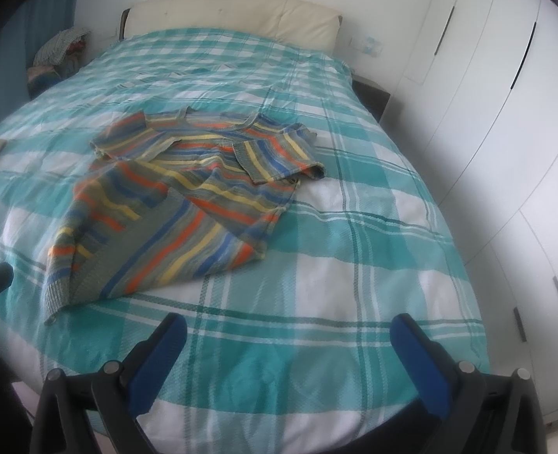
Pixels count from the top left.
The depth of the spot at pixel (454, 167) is 38 inches.
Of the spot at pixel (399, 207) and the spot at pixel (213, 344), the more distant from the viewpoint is the spot at pixel (399, 207).
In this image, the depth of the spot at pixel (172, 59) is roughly 38 inches.
